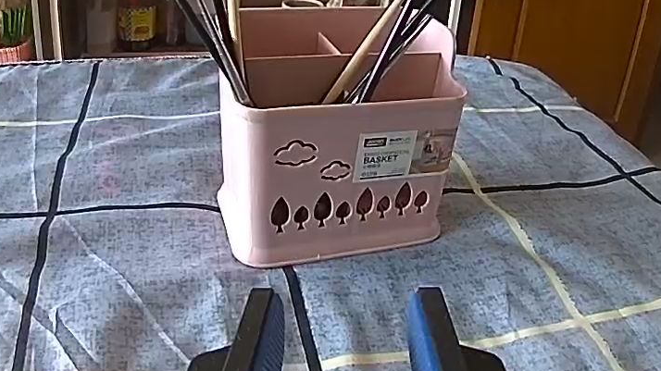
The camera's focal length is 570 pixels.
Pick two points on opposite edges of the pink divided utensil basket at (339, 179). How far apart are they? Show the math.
Actual span ≈ 17.3 cm
Edges: (342, 8), (342, 254)
Span in the image = 254 − 8 = 246 px
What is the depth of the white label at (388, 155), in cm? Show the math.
Actual span ≈ 3.6 cm
Edges: (356, 157), (412, 154)
Span in the image = √((412 − 356)² + (157 − 154)²) = 56 px
Distance = focal length × actual span / span in the image = 570 × 3.6 / 56 = 36.6 cm
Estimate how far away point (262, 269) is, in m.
0.354
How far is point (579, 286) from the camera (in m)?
0.359
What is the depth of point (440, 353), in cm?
9.5
